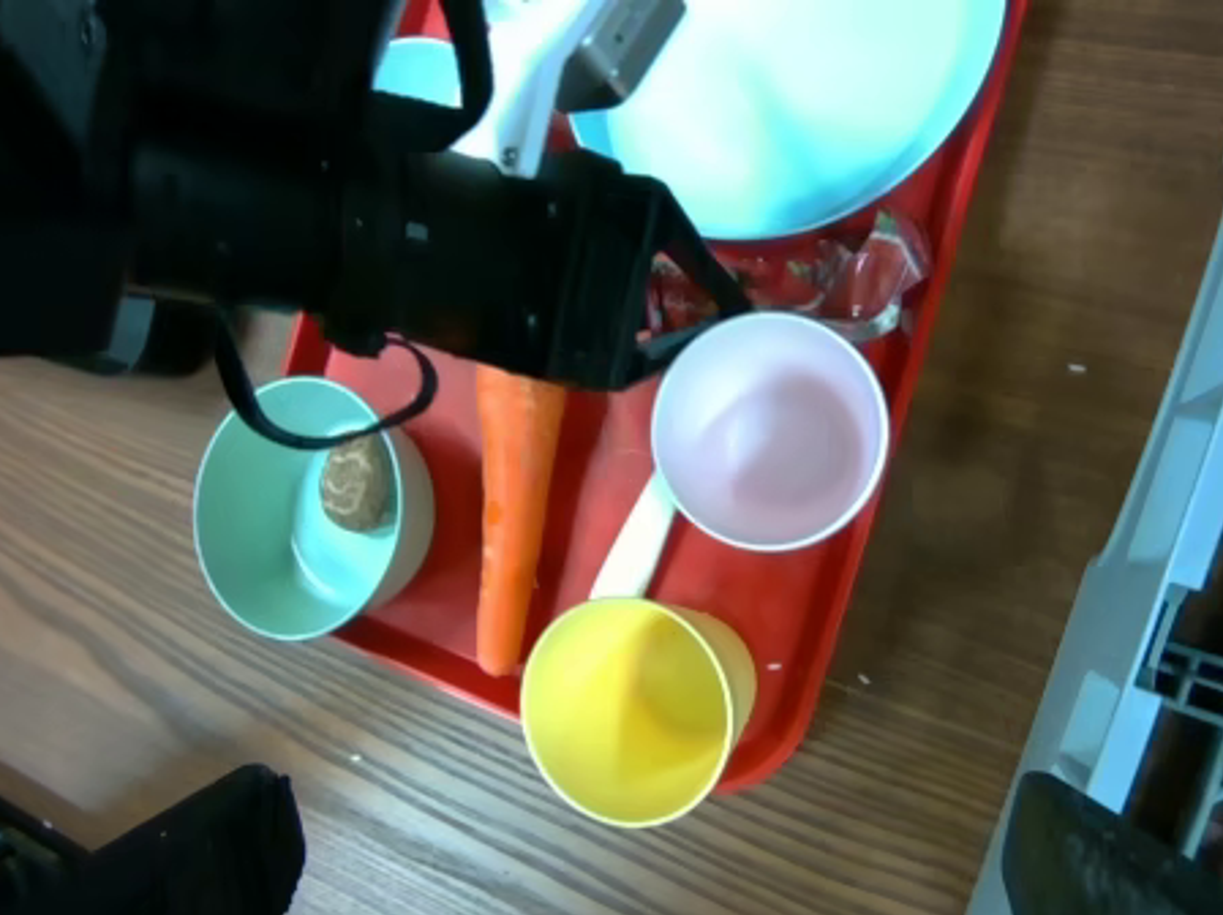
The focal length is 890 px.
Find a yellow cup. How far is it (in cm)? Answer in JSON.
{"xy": [641, 668], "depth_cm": 36.1}
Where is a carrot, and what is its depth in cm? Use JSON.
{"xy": [521, 404], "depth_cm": 37.1}
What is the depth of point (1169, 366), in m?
0.323
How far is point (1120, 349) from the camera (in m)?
0.329
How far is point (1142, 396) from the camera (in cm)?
32.5
